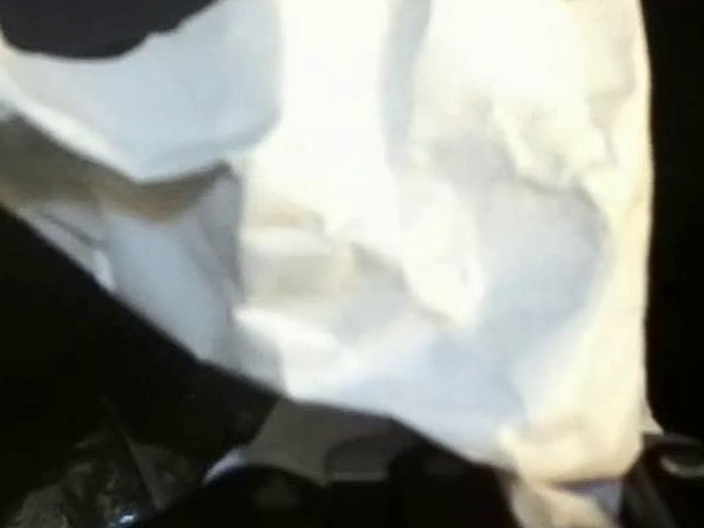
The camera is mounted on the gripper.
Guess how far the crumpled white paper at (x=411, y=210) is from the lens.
~0.125 m
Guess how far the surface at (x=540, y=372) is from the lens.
~0.127 m
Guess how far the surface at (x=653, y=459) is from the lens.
~0.137 m
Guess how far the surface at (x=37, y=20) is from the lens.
~0.126 m
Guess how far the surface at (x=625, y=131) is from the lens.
~0.132 m
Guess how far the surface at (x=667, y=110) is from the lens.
~0.278 m
